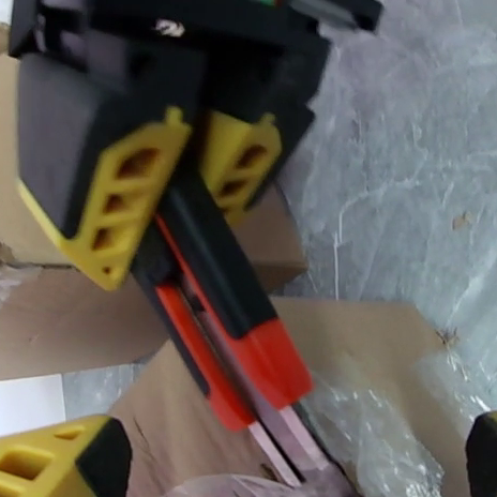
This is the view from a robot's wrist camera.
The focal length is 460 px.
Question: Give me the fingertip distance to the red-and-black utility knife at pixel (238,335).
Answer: approx. 2.9 cm

